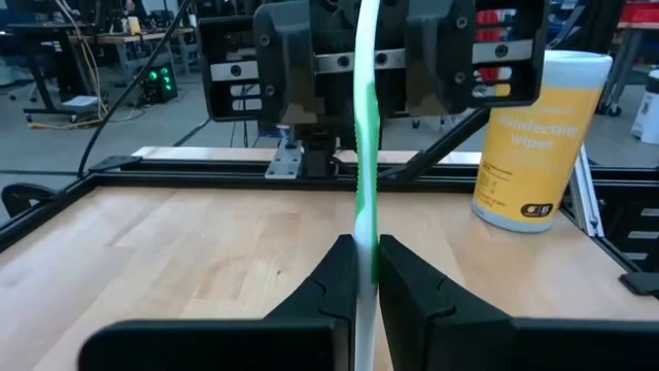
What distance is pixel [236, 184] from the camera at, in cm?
53.3
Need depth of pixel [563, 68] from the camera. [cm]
34.4
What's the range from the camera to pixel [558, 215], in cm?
46.7
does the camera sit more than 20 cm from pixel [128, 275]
yep
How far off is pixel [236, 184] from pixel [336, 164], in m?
0.163
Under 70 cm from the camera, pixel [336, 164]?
yep
